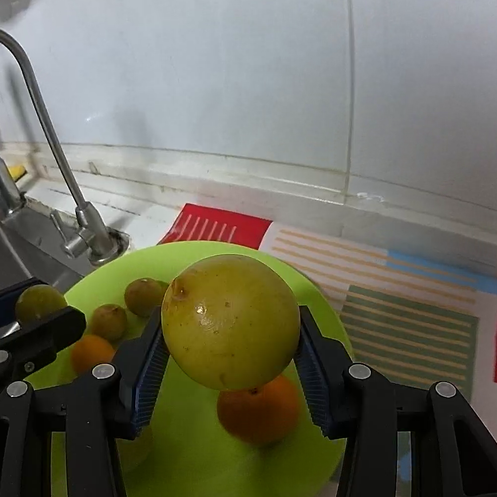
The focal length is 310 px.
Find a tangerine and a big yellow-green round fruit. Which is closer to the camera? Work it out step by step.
Tangerine: at (258, 409), depth ≈ 12.4 cm
Big yellow-green round fruit: at (231, 321), depth ≈ 8.8 cm
Compare the depths: 8.8 < 12.4
Closer: big yellow-green round fruit
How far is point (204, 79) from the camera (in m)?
0.228
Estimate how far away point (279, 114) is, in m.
0.219
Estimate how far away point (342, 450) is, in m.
0.113
